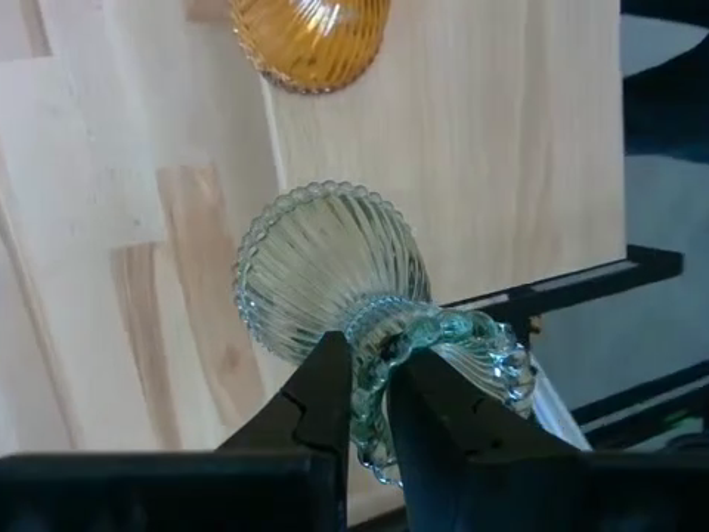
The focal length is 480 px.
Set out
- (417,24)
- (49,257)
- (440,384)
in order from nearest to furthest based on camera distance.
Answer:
1. (440,384)
2. (417,24)
3. (49,257)

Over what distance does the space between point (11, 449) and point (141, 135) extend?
0.236 meters

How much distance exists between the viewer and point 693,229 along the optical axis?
5.636 feet

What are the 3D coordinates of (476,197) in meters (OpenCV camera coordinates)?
(0.061, -0.035, 0.246)

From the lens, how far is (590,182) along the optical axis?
268 mm

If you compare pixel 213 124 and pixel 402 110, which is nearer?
pixel 402 110

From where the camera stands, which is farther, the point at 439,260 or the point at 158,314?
the point at 158,314

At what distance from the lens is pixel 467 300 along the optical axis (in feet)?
0.841

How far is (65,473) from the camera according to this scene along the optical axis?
0.034m

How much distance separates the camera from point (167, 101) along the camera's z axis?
31.9 cm

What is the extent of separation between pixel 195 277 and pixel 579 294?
249 millimetres

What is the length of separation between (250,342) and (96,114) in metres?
0.192

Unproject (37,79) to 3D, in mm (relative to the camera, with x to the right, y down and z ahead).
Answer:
(-201, -119, 290)

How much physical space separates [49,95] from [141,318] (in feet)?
0.518

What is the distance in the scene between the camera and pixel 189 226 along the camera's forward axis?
33.6 cm

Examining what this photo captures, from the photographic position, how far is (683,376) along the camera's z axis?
181.7 centimetres

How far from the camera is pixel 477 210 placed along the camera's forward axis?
0.248 m
